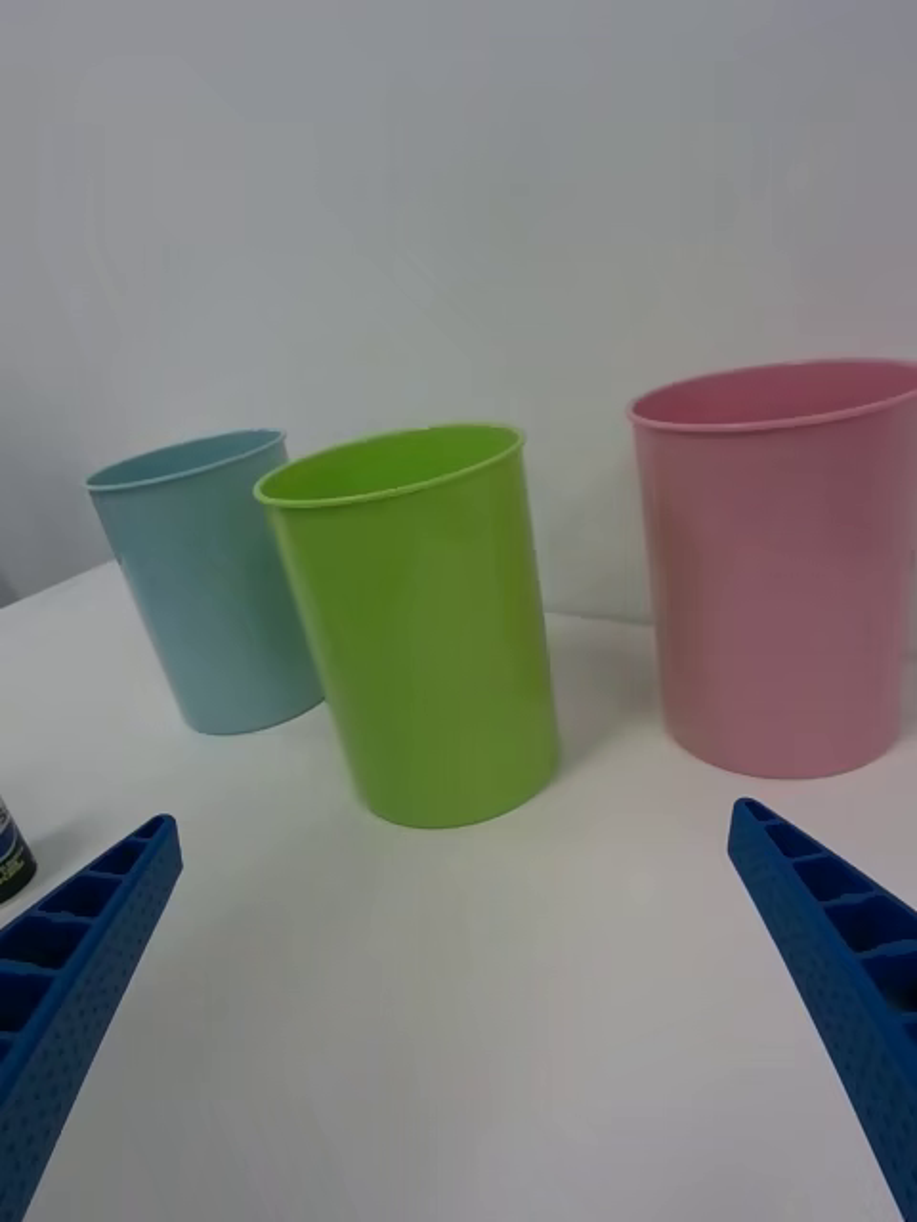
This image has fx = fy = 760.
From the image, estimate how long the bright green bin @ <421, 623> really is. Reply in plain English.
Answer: Estimated 0.262m.
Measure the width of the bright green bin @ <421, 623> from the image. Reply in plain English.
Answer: 0.139m
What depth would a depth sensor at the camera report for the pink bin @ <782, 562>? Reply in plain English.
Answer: Looks like 0.369m.
